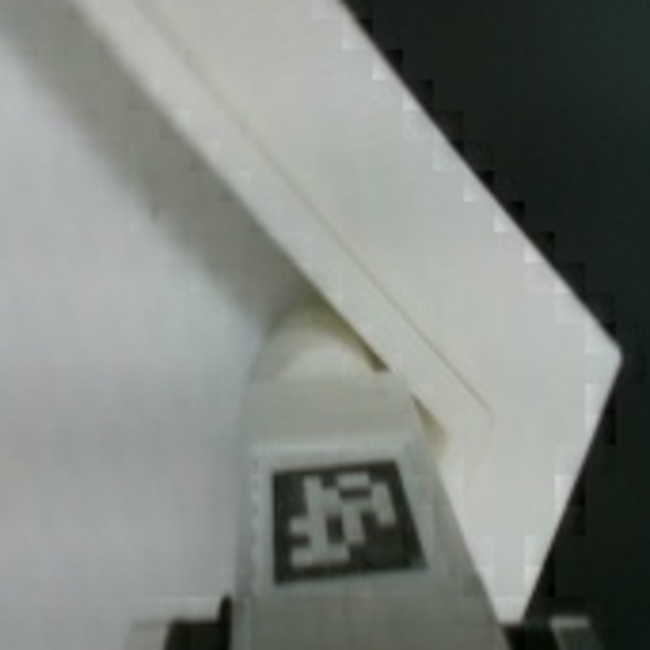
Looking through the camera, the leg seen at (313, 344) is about 12.9cm away.
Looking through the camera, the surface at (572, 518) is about 16.1cm away.
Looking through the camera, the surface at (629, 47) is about 14.8cm away.
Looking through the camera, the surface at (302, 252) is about 11.9cm away.
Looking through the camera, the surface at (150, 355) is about 14.5cm away.
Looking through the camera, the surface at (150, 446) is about 14.7cm away.
